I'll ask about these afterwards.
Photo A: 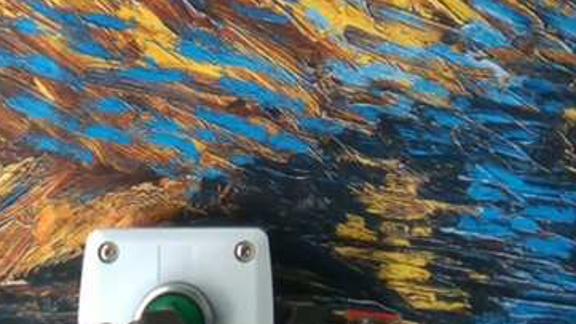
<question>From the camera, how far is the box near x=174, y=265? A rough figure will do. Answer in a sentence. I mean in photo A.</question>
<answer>I'd estimate 28 cm.</answer>
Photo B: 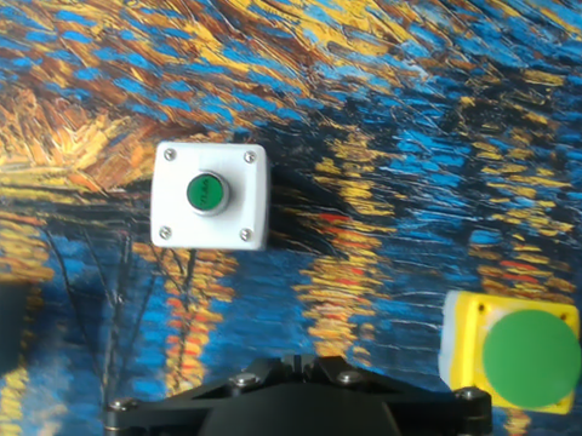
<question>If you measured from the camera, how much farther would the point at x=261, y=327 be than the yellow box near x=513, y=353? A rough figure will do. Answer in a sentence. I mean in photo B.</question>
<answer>The point at x=261, y=327 is 9 cm farther back.</answer>
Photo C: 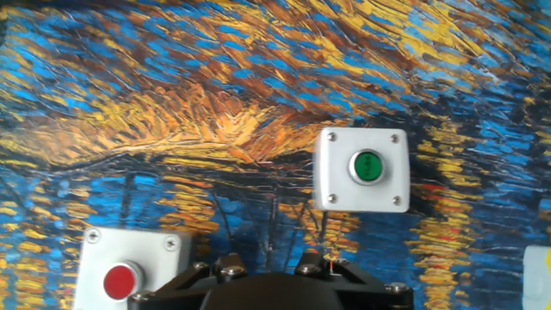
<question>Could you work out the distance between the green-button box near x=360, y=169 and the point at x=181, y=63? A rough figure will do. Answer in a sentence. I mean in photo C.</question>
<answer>It comes to 22 cm.</answer>
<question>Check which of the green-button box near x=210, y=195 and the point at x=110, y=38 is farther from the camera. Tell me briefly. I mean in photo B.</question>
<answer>the point at x=110, y=38</answer>
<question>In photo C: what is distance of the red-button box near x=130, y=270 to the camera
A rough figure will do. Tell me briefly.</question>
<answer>Roughly 28 cm.</answer>
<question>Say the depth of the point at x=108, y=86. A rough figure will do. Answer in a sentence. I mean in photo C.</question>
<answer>It's 41 cm away.</answer>
